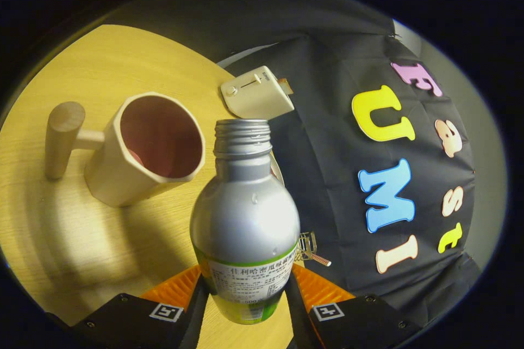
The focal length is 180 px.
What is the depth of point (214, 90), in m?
0.43
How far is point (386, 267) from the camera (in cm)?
62.6
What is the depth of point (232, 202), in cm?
7.7
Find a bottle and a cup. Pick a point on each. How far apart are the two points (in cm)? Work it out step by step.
Bottle: pixel (243, 222), depth ≈ 7.5 cm
Cup: pixel (147, 159), depth ≈ 16.6 cm
Difference in the image plane ≈ 12.1 cm
Depth difference = 16.6 − 7.5 = 9.1 cm
Total distance = √(difference in the image plane² + depth difference²) = √(12.1² + 9.1²) = 15.1 cm
